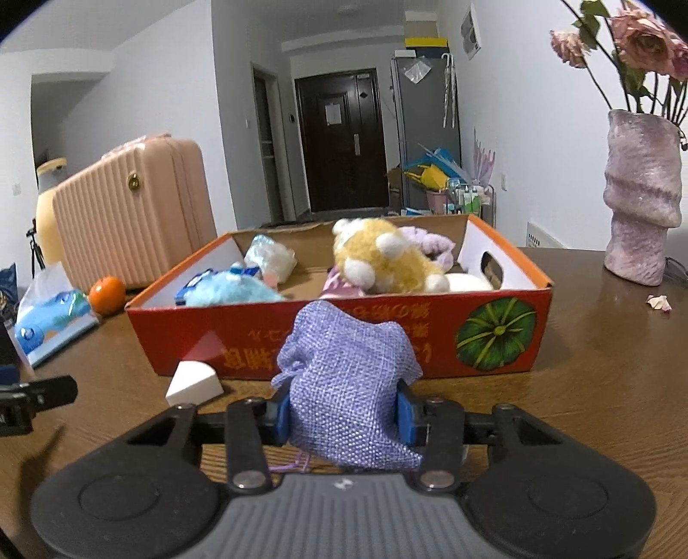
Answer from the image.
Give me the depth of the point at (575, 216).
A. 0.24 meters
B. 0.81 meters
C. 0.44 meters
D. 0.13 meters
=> B. 0.81 meters
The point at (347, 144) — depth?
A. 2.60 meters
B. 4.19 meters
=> B. 4.19 meters
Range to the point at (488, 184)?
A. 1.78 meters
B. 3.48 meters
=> A. 1.78 meters
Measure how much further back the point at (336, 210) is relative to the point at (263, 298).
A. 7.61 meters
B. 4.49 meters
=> B. 4.49 meters
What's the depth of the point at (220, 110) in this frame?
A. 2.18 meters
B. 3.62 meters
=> A. 2.18 meters
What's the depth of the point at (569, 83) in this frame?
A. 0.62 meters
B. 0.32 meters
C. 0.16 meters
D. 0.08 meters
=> A. 0.62 meters
